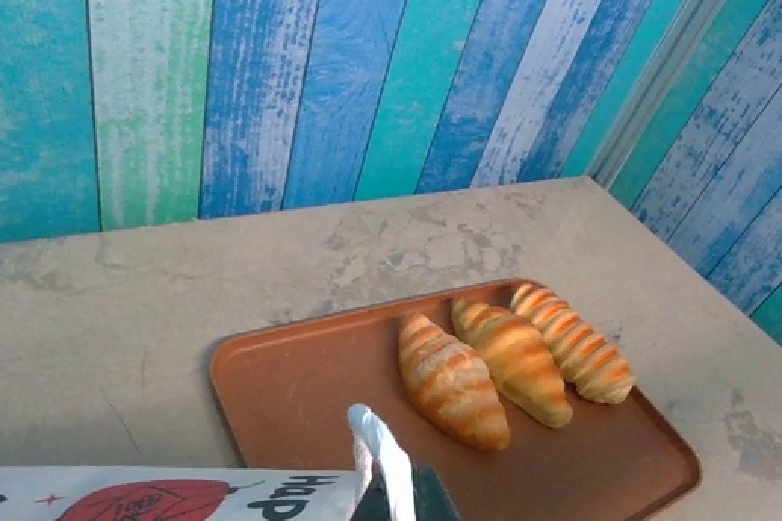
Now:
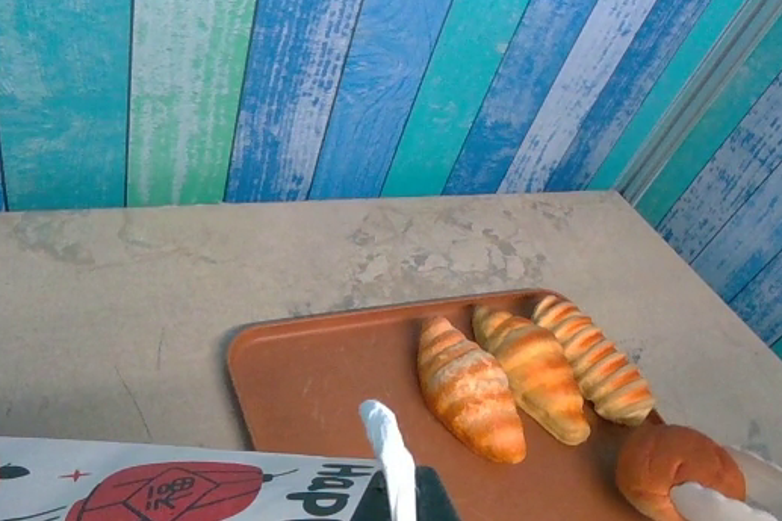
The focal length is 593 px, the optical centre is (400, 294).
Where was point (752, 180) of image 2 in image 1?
[719, 155]
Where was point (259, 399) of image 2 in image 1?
[244, 408]
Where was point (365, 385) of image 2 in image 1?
[348, 386]
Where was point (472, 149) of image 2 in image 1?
[441, 146]
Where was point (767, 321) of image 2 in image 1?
[745, 292]
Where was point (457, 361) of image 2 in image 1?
[436, 355]
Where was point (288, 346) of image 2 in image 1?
[270, 354]
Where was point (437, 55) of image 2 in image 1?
[396, 57]
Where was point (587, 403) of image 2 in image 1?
[569, 385]
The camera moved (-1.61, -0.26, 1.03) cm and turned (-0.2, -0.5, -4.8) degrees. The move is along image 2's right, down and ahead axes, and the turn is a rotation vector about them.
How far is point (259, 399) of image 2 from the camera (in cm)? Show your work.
In image 1: (244, 408)
Lens distortion: small
Without the rotation = (244, 408) rotated by (0.2, 0.5, 4.8) degrees = (241, 392)
Disparity in x = 241 − 259 = -18 px
Pixels from centre = 241 − 400 = -159 px
Depth = (focal length × move right − pixels from centre × move ahead) ÷ disparity = (593 × (-1.61) − (-159) × 1.03) ÷ (-18) = (-954.73 − (-163.77)) ÷ (-18) = -790.96 ÷ (-18) = 43.9 cm
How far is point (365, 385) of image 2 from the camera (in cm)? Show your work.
In image 1: (348, 386)
Lens distortion: small
Without the rotation = (348, 386) rotated by (0.2, 0.5, 4.8) degrees = (346, 379)
Disparity in x = 346 − 365 = -19 px
Pixels from centre = 346 − 400 = -54 px
Depth = (focal length × move right − pixels from centre × move ahead) ÷ disparity = (593 × (-1.61) − (-54) × 1.03) ÷ (-19) = (-954.73 − (-55.62)) ÷ (-19) = -899.11 ÷ (-19) = 47.3 cm
